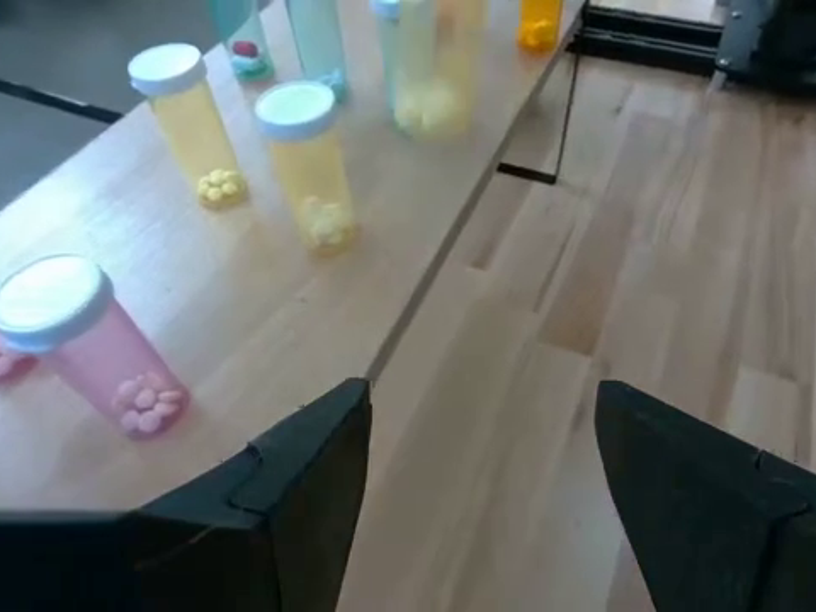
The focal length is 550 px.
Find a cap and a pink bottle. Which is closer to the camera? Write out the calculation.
Cap: at (294, 107), depth ≈ 18.0 cm
Pink bottle: at (60, 320), depth ≈ 13.0 cm
Depths: 13.0 < 18.0
Closer to the camera: pink bottle
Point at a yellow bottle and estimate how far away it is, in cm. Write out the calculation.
Position in the image: (165, 68)
Endpoints: (159, 47), (214, 207)
Apparent span = sqrt((214 - 159)^2 + (207 - 47)^2) = 169 px
Real span ≈ 6.5 cm
Distance = focal length * real span / apparent span = 550 * 6.5 / 169 = 21.2 cm
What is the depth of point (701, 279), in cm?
39.7
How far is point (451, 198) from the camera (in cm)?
24.2
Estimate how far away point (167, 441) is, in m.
0.175
